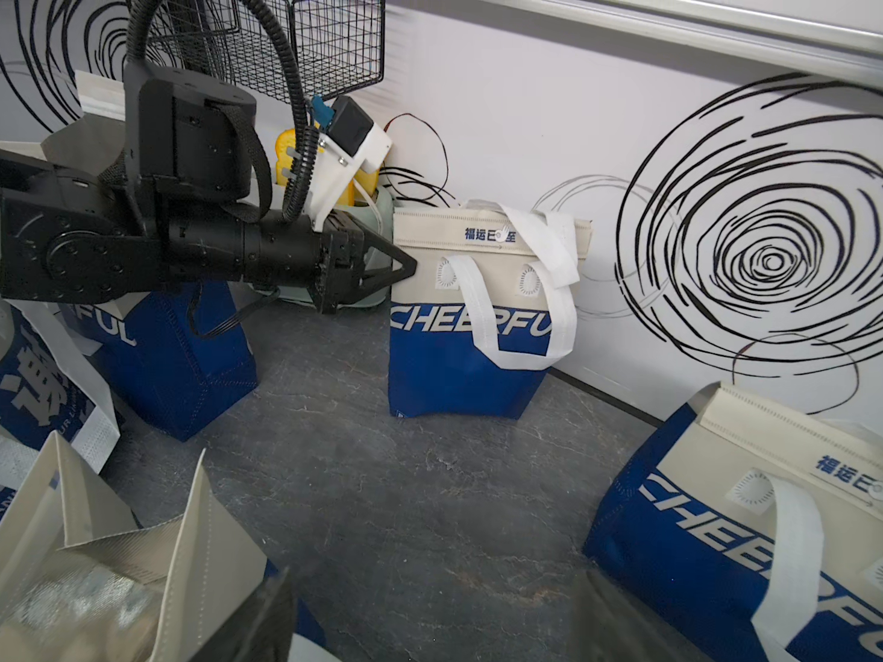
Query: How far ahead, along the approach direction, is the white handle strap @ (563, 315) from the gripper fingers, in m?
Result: 0.343 m forward.
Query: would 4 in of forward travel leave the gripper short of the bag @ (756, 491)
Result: yes
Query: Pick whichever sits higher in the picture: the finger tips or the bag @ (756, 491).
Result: In the picture, the bag @ (756, 491) appears higher than the finger tips.
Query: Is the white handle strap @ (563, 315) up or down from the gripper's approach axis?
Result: In gripper coordinates, the vertical direction toward the white handle strap @ (563, 315) is down.
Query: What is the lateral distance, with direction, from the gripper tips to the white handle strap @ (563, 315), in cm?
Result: Roughly 13.5 cm to the right for the white handle strap @ (563, 315).
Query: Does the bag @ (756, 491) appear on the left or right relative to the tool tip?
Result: My answer: right.
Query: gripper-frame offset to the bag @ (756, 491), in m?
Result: Measured from the fingertips in the tool frame, the bag @ (756, 491) lies 0.225 m to the right, 0.115 m down and 0.154 m forward.
